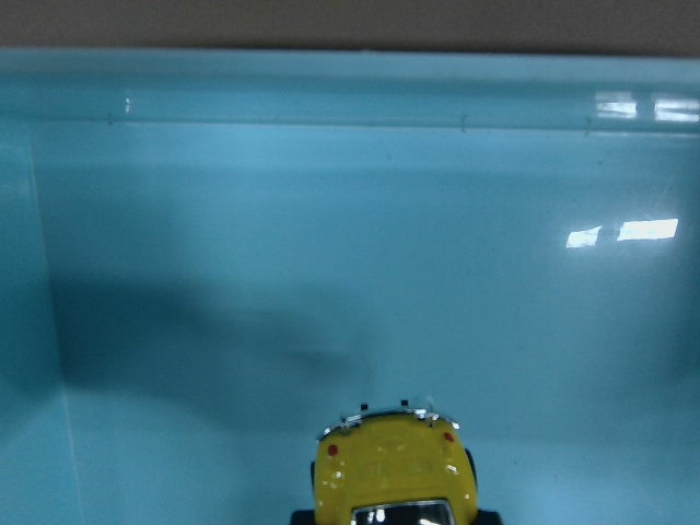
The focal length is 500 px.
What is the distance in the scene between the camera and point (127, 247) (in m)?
0.197

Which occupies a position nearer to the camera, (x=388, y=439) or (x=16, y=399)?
(x=388, y=439)

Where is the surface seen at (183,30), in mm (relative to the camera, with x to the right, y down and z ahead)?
(-59, -82, 178)

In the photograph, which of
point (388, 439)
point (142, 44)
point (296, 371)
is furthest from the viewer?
point (296, 371)

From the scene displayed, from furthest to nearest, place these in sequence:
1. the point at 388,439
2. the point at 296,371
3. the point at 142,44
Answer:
the point at 296,371 → the point at 142,44 → the point at 388,439

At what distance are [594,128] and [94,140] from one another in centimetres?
18.4

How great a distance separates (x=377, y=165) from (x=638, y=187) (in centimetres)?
9.8

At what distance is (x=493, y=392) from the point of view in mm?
210

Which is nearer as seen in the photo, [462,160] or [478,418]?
[462,160]

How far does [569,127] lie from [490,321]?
0.079 m

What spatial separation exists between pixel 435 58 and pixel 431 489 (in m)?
0.099

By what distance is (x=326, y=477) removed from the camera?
0.131 meters

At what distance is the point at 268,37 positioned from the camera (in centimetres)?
17.9

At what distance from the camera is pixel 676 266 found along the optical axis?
19.7 centimetres

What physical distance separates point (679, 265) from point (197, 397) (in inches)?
7.93

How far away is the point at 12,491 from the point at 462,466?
17.2 centimetres

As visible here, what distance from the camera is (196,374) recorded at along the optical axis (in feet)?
0.687

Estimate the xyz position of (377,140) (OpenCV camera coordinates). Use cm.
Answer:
(1.0, -4.4, 18.6)

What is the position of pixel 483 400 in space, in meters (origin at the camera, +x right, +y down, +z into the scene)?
(0.056, 0.059, 0.211)

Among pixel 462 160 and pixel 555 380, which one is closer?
pixel 462 160

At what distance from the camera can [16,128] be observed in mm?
185

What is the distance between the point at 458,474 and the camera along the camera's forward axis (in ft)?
0.423

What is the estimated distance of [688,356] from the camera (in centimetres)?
20.5
